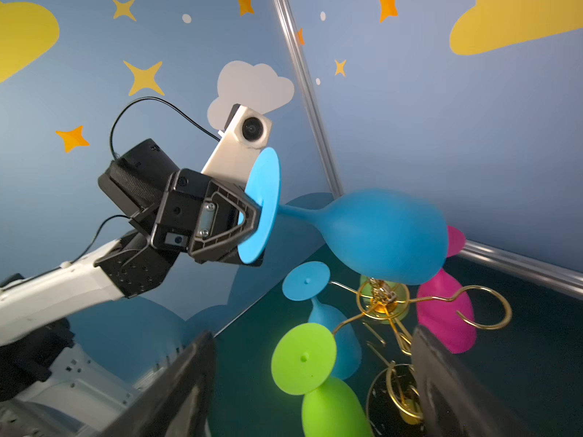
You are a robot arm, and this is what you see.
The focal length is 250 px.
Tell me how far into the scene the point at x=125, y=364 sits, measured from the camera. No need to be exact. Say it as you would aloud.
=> seventy-eight centimetres
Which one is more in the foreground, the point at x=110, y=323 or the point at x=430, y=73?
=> the point at x=430, y=73
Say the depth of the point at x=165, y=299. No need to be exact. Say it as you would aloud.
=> seventy-nine centimetres
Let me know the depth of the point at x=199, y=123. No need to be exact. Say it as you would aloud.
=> seventy-one centimetres
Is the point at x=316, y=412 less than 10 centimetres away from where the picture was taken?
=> no
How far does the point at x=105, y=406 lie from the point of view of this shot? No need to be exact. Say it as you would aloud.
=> forty-five centimetres
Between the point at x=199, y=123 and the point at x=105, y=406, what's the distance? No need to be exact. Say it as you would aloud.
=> sixty-one centimetres
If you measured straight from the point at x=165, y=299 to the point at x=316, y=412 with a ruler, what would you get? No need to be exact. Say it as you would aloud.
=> sixty-three centimetres
